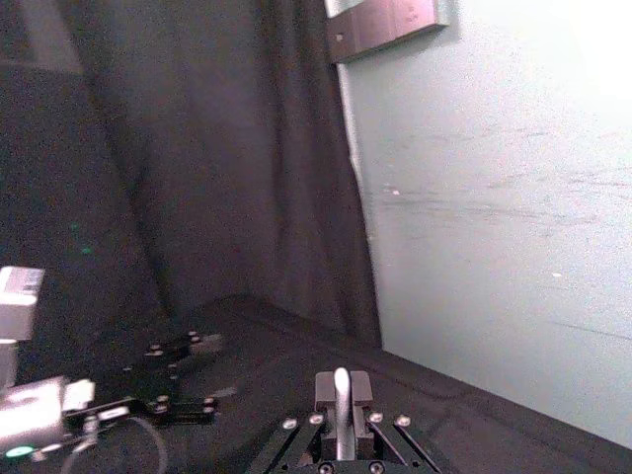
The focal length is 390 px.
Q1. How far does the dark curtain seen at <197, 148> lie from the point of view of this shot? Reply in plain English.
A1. The depth of the dark curtain seen at <197, 148> is 81.9 centimetres.

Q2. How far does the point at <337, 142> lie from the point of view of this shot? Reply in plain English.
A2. The depth of the point at <337, 142> is 89.1 centimetres.

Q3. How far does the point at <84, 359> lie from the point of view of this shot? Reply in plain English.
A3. The depth of the point at <84, 359> is 73.4 centimetres.

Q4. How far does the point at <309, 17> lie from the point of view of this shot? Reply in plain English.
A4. The depth of the point at <309, 17> is 83.6 centimetres.

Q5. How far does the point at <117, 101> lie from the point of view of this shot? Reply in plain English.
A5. The depth of the point at <117, 101> is 72.3 centimetres.

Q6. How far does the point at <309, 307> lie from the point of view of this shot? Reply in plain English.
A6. The depth of the point at <309, 307> is 99.1 centimetres.

